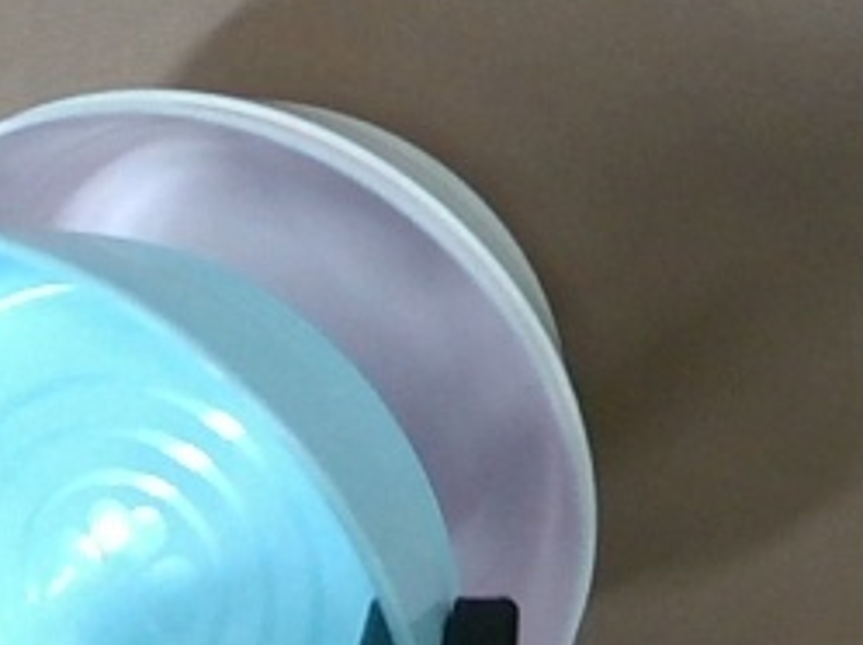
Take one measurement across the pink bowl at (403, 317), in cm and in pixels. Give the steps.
Physical span ≈ 10.7 cm
Edge pixels: (51, 105), (595, 530)
Span in the image = sqrt((595 - 51)^2 + (530 - 105)^2) = 690 px
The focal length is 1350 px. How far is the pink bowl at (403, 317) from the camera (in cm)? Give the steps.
Depth = focal length * physical span / span in the image = 1350 * 10.7 / 690 = 20.9 cm
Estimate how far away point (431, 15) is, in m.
0.21
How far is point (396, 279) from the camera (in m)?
0.21
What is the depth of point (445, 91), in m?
0.21
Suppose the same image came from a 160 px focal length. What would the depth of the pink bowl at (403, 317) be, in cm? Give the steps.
Depth = focal length * physical span / span in the image = 160 * 10.7 / 690 = 2.5 cm
